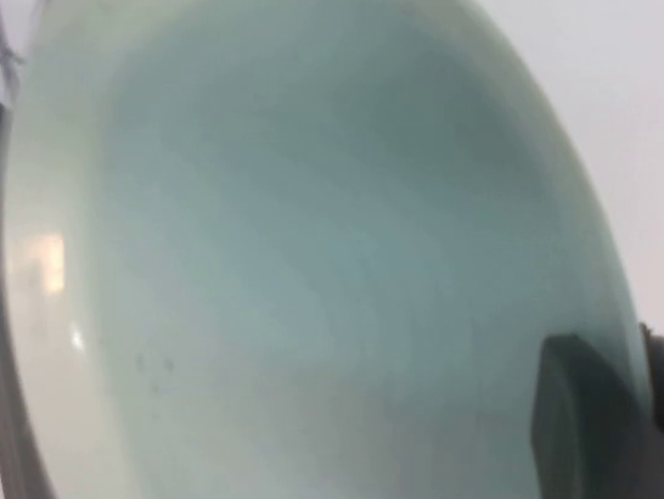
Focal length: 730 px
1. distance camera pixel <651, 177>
I'd estimate 518 mm.
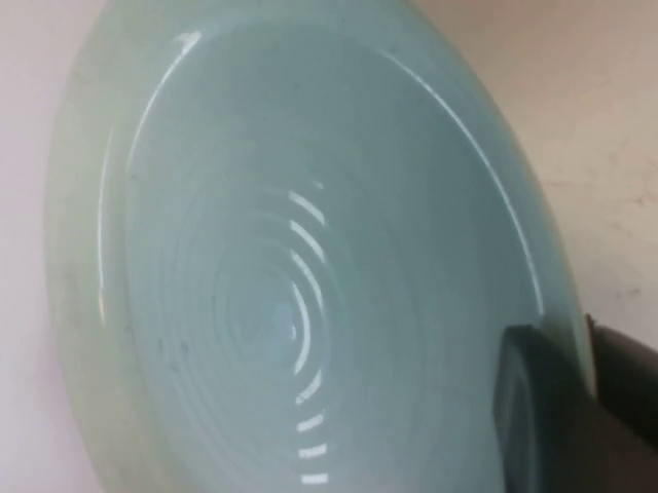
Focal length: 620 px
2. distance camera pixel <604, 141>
I'd estimate 164 mm.
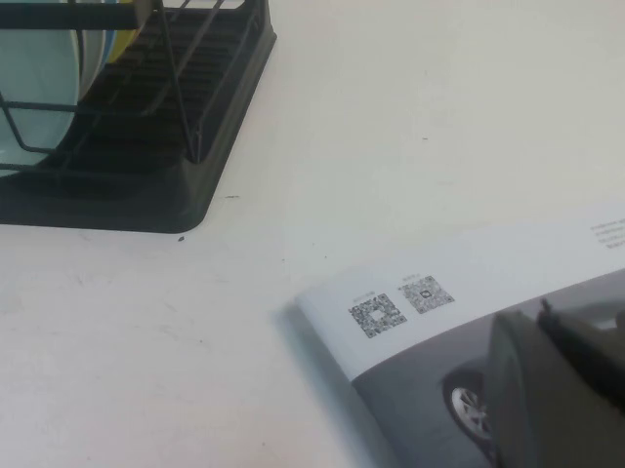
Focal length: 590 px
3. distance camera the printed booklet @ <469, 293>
I'd estimate 277 mm.
